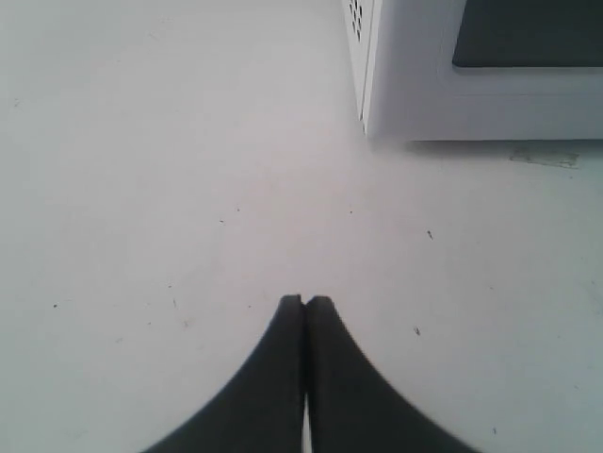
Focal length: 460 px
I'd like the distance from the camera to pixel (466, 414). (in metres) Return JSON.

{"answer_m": 0.216}

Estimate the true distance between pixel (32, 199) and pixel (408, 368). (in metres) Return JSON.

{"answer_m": 0.270}

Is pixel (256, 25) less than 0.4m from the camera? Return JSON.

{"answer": false}

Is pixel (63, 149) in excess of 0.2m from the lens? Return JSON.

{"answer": true}

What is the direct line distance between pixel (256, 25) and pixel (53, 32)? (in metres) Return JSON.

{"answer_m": 0.234}

